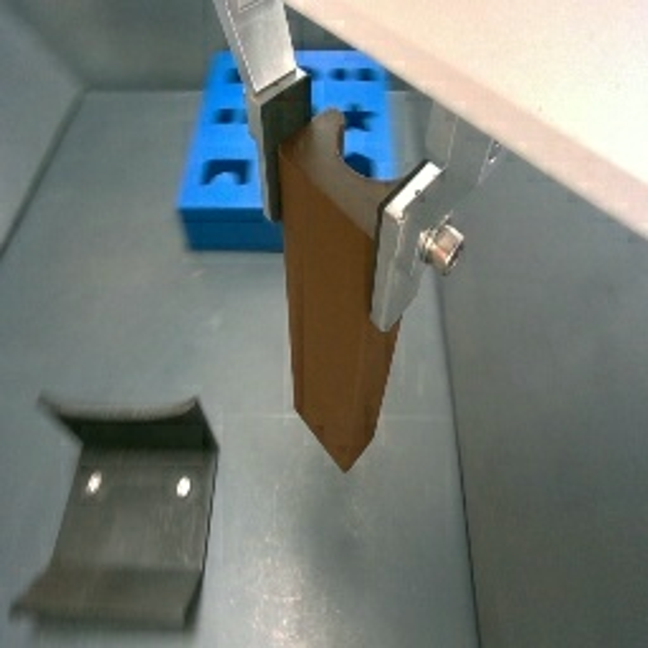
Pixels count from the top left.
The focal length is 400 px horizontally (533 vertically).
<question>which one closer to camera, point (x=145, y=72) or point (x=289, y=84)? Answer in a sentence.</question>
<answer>That's point (x=289, y=84).</answer>
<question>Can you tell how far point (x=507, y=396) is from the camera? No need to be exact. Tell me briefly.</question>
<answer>Maybe 12 inches.</answer>
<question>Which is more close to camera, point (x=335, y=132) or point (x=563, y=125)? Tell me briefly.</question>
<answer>Point (x=563, y=125), it seems.</answer>
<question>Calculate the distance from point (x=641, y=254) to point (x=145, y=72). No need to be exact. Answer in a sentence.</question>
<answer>It comes to 24 inches.</answer>
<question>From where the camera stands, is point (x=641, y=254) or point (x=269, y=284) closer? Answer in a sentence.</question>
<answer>The closer one is point (x=641, y=254).</answer>
